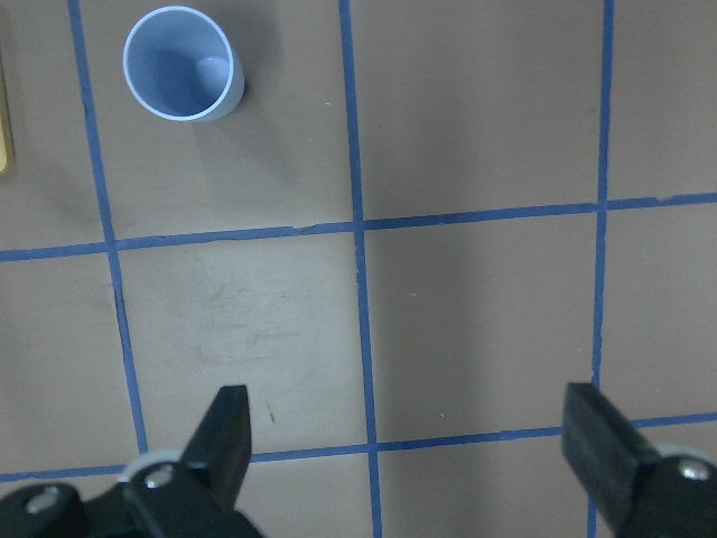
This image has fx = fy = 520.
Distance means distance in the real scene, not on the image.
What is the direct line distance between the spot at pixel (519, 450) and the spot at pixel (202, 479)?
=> Approximately 52.4 cm.
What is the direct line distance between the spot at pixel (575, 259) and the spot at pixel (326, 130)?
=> Approximately 27.6 cm.
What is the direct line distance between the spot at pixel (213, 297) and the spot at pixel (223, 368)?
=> Approximately 7.5 cm.
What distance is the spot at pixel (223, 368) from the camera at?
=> Approximately 53.6 cm.
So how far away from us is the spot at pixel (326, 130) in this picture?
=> I'd say 49.0 cm.
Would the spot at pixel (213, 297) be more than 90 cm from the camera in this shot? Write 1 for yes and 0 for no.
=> 0
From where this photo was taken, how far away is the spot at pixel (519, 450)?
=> About 56.7 cm.
